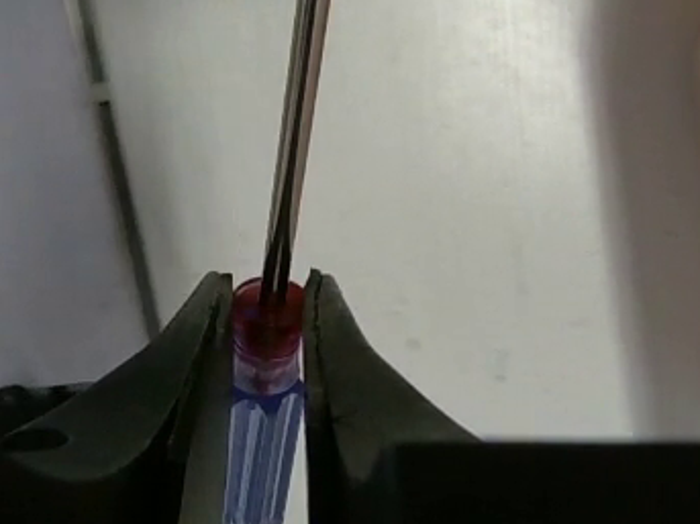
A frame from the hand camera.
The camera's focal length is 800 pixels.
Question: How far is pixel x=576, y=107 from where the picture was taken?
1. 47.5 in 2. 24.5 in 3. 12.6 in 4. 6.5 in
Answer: 3

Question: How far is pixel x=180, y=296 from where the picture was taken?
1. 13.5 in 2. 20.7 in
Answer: 1

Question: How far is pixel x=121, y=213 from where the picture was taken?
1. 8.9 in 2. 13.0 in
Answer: 2

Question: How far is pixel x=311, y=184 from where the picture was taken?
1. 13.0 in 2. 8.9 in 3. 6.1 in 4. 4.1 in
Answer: 1

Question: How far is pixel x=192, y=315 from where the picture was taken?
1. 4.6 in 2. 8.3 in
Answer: 1

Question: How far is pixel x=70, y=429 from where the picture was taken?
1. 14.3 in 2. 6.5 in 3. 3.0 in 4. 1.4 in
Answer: 3

